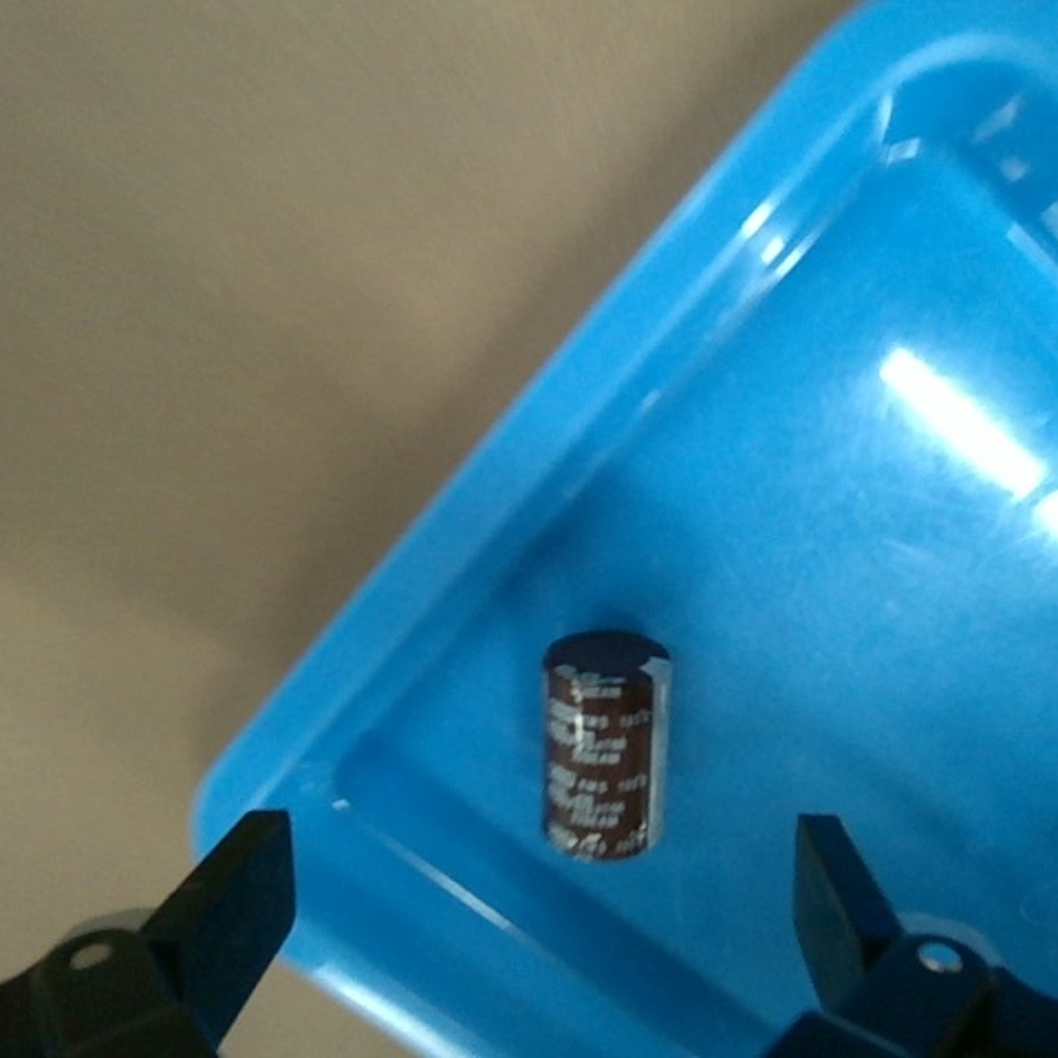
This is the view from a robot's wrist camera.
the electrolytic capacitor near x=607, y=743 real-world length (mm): 51
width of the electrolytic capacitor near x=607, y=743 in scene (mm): 27
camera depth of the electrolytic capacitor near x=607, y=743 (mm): 185
